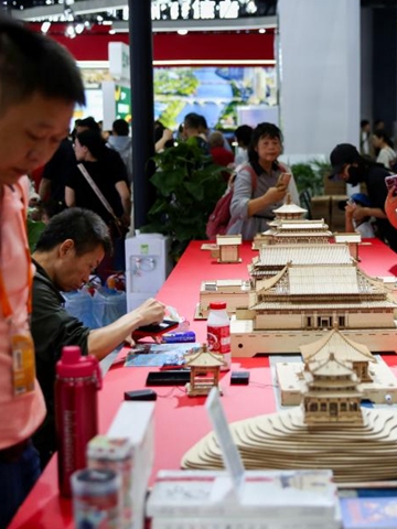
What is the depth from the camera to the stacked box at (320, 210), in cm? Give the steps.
Edge pixels: (326, 195), (327, 222)
True size parallel to the image plane ≈ 26.6 cm
Size in pixels = √((327 − 326)² + (222 − 195)²) = 27 px
Focal length ≈ 870 px
Distance = focal length × true size / size in pixels = 870 × 26.6 / 27 = 857.1 cm
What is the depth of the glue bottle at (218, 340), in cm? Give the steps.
Edge pixels: (221, 301), (222, 370)
True size parallel to the image plane ≈ 22.1 cm
Size in pixels = √((222 − 221)² + (370 − 301)²) = 69 px
Distance = focal length × true size / size in pixels = 870 × 22.1 / 69 = 278.7 cm
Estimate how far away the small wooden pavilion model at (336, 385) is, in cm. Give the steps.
Edge pixels: (332, 353), (332, 427)
True size parallel to the image plane ≈ 15.2 cm
Size in pixels = 427 − 353 = 74 px
Distance = focal length × true size / size in pixels = 870 × 15.2 / 74 = 178.7 cm
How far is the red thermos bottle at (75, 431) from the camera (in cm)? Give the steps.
Edge pixels: (70, 346), (70, 497)
True size parallel to the image plane ≈ 28.4 cm
Size in pixels = 497 − 346 = 151 px
Distance = focal length × true size / size in pixels = 870 × 28.4 / 151 = 163.6 cm
